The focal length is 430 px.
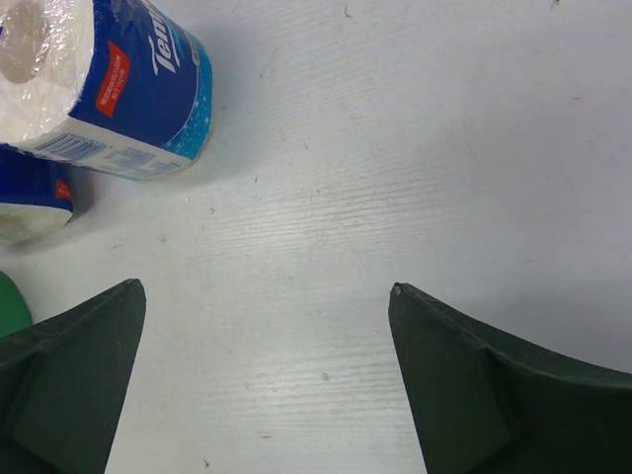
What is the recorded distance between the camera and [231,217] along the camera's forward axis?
0.283 meters

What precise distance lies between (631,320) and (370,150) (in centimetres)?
15.6

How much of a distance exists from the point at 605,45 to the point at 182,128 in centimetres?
23.1

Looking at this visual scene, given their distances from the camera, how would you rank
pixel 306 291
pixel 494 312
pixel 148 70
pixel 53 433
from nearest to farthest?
pixel 53 433 < pixel 148 70 < pixel 494 312 < pixel 306 291

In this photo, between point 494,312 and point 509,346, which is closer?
point 509,346

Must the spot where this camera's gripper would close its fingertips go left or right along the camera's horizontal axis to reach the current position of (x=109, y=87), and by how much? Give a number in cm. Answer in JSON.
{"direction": "left", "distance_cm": 8.1}

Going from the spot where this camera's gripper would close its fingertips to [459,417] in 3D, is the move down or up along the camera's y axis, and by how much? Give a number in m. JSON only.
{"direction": "down", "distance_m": 0.021}

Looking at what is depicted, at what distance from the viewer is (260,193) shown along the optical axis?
278 millimetres

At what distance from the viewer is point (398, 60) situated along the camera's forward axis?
0.256 meters

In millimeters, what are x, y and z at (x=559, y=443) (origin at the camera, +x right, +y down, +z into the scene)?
(35, 30, 65)

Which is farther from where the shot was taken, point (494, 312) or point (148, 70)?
point (494, 312)

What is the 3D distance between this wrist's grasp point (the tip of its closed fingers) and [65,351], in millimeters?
71

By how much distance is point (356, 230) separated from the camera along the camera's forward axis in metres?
0.259

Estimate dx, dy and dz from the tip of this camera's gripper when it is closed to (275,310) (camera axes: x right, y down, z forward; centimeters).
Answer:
(-0.9, 2.9, 12.4)

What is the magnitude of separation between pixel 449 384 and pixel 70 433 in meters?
0.086

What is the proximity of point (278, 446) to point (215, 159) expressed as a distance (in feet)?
0.629

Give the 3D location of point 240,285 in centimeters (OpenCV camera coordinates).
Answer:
(-5.0, 3.2, 27.9)

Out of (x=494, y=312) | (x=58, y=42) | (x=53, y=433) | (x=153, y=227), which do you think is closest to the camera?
(x=53, y=433)

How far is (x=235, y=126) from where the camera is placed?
285 mm

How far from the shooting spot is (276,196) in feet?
0.901

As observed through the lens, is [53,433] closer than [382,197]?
Yes

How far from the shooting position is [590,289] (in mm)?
226

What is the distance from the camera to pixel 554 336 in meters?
0.229

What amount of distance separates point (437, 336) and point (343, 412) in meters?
0.170

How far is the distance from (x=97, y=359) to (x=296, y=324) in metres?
0.171

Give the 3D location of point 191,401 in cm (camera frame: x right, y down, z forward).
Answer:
(-8.6, 11.3, 28.7)

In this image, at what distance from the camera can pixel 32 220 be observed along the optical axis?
286mm
